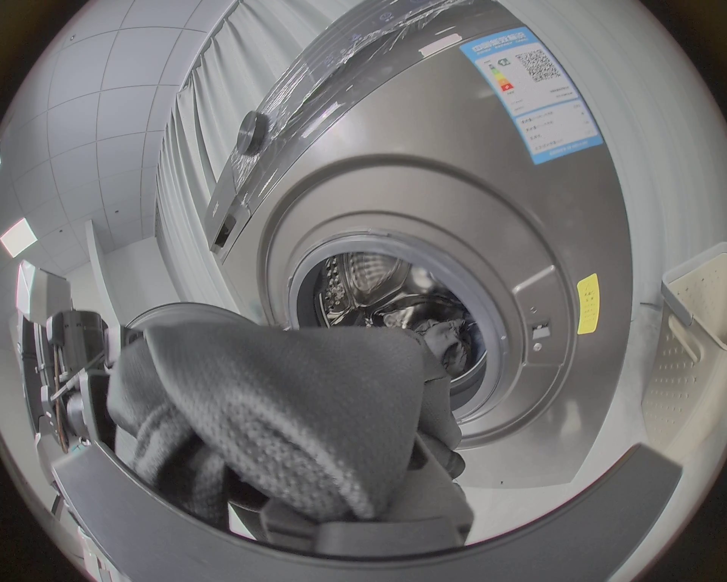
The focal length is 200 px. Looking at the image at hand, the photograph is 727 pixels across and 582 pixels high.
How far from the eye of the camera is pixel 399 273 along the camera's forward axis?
1.664 feet

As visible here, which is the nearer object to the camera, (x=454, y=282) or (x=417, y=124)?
(x=417, y=124)

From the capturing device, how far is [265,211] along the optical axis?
23.8cm

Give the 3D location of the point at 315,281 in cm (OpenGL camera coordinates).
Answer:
(-7.9, 1.5, -31.1)

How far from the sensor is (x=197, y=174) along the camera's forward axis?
3.284 feet

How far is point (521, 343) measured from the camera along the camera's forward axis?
0.157 meters

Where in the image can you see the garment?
[287,409]

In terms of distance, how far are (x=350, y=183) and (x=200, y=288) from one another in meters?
1.924

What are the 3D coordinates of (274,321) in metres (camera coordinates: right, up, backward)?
(-0.181, -0.062, -0.372)

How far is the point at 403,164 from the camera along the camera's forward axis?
14.4 centimetres

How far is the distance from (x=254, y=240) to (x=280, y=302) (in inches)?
4.55

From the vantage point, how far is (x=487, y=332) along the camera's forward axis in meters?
0.169

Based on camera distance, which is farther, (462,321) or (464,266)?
(462,321)

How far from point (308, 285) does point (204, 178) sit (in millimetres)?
1413

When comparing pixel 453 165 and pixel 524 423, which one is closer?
pixel 453 165

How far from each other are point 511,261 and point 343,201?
166 mm

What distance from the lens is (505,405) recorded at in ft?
0.622

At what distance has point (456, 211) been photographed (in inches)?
5.69
